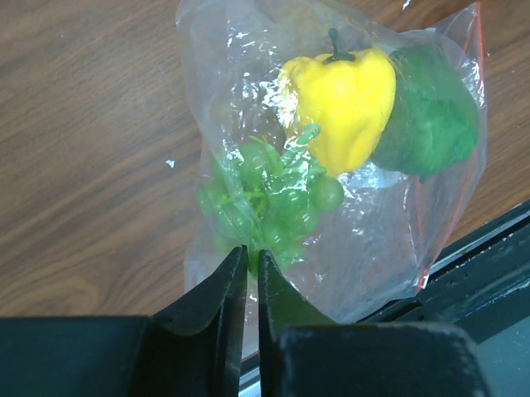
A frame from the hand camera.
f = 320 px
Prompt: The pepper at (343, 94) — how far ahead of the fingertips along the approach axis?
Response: 98 mm

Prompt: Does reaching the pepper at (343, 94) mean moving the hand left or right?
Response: right

